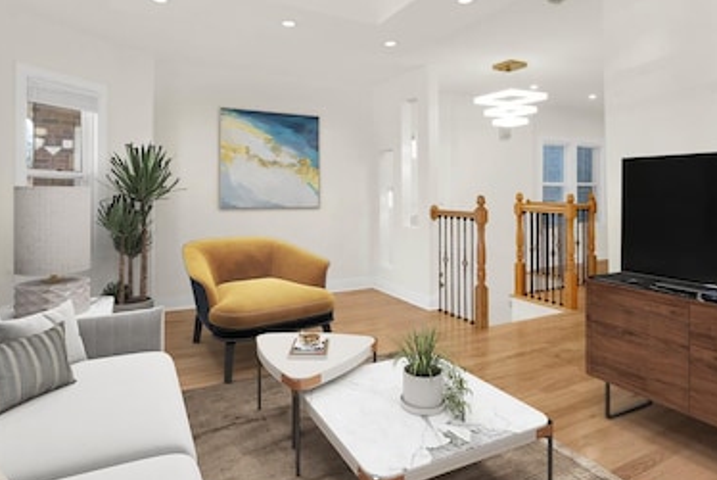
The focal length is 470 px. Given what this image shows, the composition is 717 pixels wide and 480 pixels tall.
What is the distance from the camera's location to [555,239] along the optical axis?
6.75 metres

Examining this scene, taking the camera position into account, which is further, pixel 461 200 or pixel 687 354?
pixel 461 200

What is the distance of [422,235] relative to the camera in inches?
206

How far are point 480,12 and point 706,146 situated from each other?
1.69 metres

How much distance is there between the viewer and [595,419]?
2.71 metres

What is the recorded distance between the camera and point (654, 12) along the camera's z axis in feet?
8.77

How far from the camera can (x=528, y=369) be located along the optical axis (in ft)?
11.0

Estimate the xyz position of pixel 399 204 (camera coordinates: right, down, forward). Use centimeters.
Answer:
(49, -46, 559)

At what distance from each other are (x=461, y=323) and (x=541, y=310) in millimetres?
852

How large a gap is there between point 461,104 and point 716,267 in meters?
4.76

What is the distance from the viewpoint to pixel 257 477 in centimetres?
222

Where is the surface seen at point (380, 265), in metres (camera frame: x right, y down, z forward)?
(0.28, 0.27, 6.02)

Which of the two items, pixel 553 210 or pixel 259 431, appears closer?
pixel 259 431

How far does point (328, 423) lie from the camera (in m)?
1.98

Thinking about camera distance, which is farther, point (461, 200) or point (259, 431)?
point (461, 200)

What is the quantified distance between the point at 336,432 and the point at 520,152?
631 centimetres

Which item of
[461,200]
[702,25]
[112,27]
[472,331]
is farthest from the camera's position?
[461,200]

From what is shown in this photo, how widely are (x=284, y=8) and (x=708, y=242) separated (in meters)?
2.92

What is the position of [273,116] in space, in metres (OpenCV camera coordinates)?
(-0.97, -1.44, 5.23)

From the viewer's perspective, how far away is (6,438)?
5.51 ft

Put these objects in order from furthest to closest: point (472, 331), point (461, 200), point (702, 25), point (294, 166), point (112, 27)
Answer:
point (461, 200) > point (294, 166) > point (472, 331) > point (112, 27) > point (702, 25)

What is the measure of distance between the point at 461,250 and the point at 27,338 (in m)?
3.90

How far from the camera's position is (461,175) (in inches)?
265
